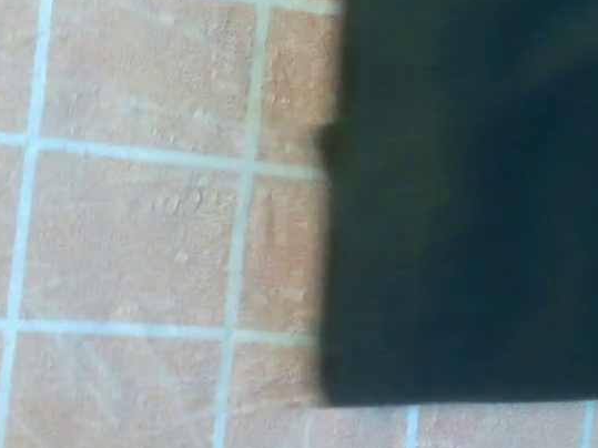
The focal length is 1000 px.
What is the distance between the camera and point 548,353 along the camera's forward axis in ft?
0.838

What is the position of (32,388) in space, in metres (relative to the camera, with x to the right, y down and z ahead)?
(-0.060, 0.037, 0.232)

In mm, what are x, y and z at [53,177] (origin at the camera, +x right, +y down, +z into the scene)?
(-56, -11, 231)

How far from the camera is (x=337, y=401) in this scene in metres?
0.246

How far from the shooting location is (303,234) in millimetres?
243

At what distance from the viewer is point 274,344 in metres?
0.243

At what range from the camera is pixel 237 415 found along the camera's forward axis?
0.242 metres

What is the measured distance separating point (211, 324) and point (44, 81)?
0.223 feet

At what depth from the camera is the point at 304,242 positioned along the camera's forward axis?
24.3cm

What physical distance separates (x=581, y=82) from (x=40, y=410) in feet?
0.504

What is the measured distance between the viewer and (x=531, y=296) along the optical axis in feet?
0.832

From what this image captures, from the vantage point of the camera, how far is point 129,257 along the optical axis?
235mm

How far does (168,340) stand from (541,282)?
0.095 m

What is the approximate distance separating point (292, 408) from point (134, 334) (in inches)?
1.65

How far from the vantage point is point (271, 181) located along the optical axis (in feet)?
0.790

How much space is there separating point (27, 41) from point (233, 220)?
0.062m

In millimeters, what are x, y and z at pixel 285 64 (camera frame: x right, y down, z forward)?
(-3, -38, 240)

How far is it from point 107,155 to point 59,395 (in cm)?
5.6
